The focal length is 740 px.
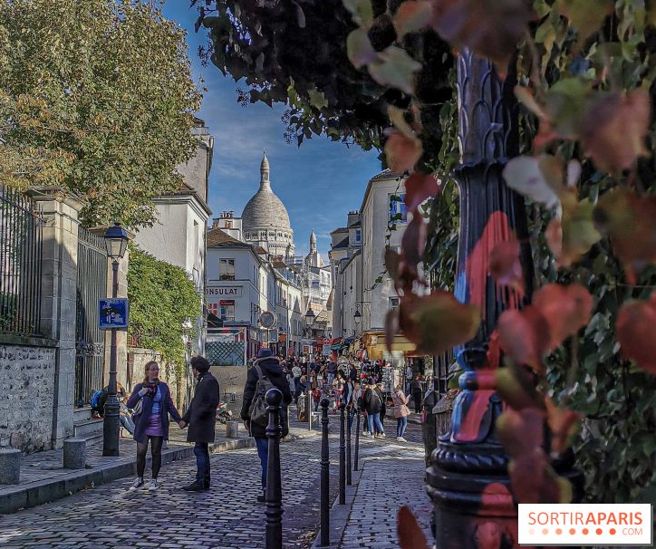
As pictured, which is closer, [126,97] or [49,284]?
[49,284]

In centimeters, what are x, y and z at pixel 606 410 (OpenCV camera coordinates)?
(65, 32, 174)

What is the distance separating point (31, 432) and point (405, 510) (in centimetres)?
1224

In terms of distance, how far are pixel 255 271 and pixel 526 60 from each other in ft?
211

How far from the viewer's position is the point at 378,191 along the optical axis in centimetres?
4247

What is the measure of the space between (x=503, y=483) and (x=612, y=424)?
0.47 meters

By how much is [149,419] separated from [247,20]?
7.01m

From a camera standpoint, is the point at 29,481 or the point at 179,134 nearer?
the point at 29,481

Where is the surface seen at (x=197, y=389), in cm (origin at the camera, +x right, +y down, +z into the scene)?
(-175, 153, 989)

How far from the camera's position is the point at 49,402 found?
12.8 metres

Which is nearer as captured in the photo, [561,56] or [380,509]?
[561,56]

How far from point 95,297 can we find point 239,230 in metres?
62.9

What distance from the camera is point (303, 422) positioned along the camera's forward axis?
2479 centimetres

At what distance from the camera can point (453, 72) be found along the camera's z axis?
132 inches

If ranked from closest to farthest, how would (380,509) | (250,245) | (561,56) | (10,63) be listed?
(561,56) < (380,509) < (10,63) < (250,245)

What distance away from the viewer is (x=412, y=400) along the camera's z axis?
33.0 meters

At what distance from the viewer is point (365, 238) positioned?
4913cm

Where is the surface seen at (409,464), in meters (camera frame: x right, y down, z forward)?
(1.45, 3.38, 13.22)

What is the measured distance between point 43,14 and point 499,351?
2135cm

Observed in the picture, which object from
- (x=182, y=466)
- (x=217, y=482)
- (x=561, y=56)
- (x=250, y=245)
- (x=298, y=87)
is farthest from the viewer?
(x=250, y=245)

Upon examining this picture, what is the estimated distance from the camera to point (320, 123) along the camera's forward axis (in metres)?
4.68

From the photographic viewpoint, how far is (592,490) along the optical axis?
183cm

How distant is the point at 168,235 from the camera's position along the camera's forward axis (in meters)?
31.2
